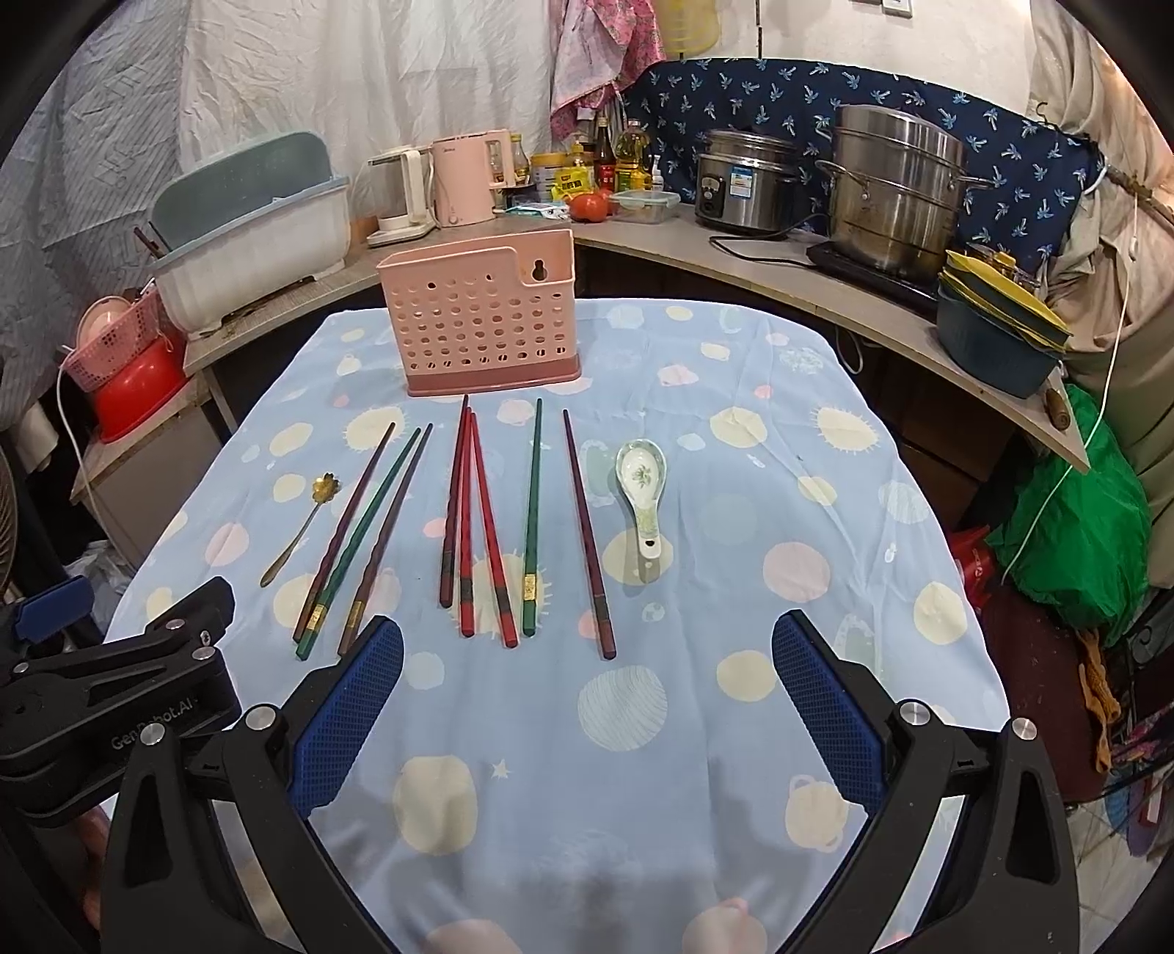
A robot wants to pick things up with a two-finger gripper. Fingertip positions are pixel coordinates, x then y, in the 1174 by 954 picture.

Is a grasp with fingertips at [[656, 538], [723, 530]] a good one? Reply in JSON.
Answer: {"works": false, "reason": "finger_hits_object"}

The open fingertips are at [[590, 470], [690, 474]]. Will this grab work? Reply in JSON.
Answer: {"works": true}

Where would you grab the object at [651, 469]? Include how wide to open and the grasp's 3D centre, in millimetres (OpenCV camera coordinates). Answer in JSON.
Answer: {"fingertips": [[605, 514], [684, 526]], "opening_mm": 55, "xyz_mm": [37, 18, 310]}

